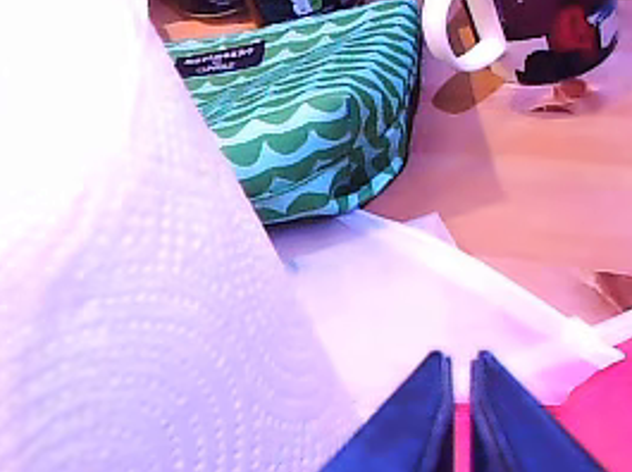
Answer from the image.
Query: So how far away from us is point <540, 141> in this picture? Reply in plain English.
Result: It's about 47.2 cm away.
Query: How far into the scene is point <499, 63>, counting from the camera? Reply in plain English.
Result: It's 49.8 cm away.
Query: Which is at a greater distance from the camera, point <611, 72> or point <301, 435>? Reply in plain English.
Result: The more distant is point <611, 72>.
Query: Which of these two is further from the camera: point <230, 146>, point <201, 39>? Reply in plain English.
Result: Point <201, 39>, it's more distant.
